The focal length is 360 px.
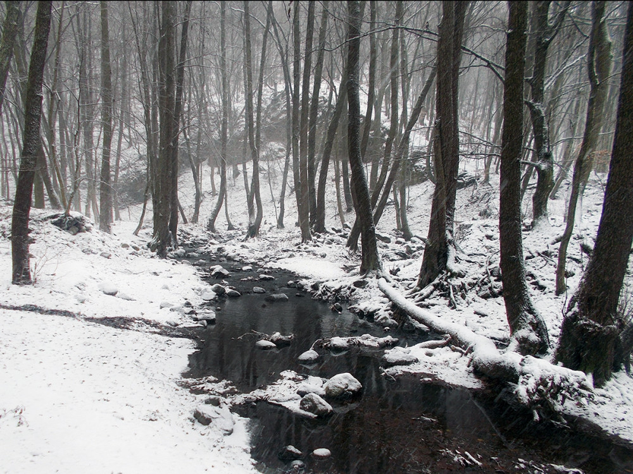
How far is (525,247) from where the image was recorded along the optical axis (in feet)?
24.8

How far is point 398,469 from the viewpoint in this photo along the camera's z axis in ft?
11.2

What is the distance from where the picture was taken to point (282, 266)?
1305cm

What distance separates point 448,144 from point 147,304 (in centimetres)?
714

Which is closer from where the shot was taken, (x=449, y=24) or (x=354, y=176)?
(x=449, y=24)

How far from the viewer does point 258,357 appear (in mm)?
5789

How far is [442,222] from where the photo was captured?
26.1 feet

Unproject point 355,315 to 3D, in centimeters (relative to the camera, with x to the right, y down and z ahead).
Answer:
(88, 178, 820)

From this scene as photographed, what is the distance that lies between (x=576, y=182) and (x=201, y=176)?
96.5ft

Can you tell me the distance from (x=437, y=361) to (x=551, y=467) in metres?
2.14

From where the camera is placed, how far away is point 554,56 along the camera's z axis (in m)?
7.68

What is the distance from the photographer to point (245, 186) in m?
20.9

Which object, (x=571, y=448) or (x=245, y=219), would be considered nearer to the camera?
(x=571, y=448)

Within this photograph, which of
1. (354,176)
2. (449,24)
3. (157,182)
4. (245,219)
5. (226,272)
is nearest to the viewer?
(449,24)

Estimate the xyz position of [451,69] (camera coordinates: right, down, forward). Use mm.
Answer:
(2787, -3466, 7477)

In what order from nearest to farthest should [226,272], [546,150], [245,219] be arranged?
1. [546,150]
2. [226,272]
3. [245,219]

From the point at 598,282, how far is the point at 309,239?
37.8ft

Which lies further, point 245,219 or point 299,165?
point 245,219

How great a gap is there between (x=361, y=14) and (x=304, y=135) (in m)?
5.70

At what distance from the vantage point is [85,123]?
16.8 metres

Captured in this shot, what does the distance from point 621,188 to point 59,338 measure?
23.1 ft

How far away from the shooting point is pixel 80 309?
5895mm

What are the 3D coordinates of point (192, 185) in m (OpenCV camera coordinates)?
(-10.95, -4.54, 31.91)
